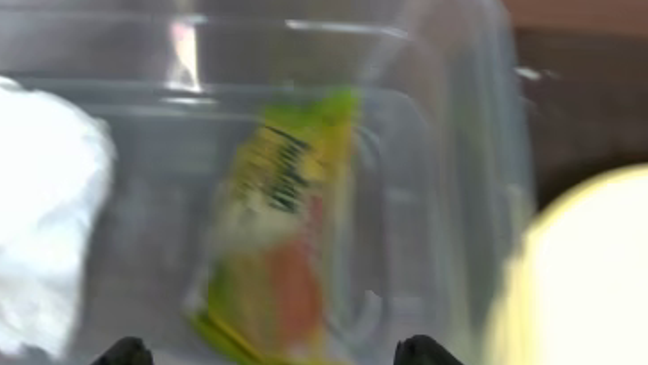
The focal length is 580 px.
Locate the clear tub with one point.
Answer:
(479, 109)

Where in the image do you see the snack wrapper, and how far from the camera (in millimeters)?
(283,251), 193 millimeters

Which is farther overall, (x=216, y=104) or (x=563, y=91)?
(x=563, y=91)

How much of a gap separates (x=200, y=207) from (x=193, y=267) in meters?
0.03

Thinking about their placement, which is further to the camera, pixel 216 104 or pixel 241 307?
pixel 216 104

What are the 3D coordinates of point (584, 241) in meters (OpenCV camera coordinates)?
(0.112, 0.025, 0.261)

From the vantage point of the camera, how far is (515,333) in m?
0.25

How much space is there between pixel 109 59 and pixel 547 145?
0.666ft

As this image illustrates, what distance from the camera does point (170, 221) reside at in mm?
245

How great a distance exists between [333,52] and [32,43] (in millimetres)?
120

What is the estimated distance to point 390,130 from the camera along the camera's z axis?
26.4cm

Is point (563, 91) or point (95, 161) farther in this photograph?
point (563, 91)

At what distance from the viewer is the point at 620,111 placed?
0.29 metres

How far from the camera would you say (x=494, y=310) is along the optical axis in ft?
0.79

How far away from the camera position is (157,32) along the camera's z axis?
215 mm

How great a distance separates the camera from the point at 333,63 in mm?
231

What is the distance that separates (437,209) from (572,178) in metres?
0.07

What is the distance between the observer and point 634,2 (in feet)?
1.03

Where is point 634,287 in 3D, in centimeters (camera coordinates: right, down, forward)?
(13.4, 4.5, 26.5)
